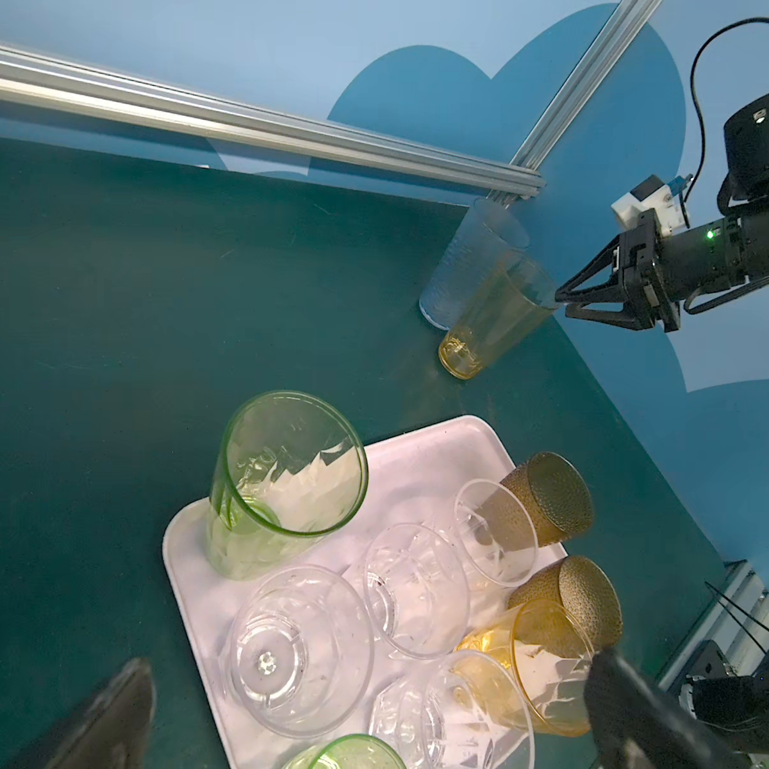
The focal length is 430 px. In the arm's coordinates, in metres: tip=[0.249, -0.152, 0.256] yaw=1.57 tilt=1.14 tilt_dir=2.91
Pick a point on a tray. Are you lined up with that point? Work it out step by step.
Tray: pixel (423, 463)
Where the gripper would land if it went straight down: (198, 707)
Offset right in the image ≈ 0.183 m
Offset up in the image ≈ 0.206 m
Image right, in the arm's axes = (cos(yaw), sin(yaw)) = (cos(1.57), sin(1.57)) = (0.001, 1.000)
Image up, in the arm's axes = (-sin(yaw), cos(yaw)) = (-1.000, 0.001)
Move = offset right × image right + offset up × image up = 0.183 × (0.001, 1.000) + 0.206 × (-1.000, 0.001) = (-0.206, 0.183) m
Target = tip + move = (0.249, -0.152) + (-0.206, 0.183) = (0.043, 0.031) m
Distance to move = √((-0.206)² + 0.183²) = 0.276 m
Lined up (within 0.02 m)? 0.276 ≥ 0.02, so no
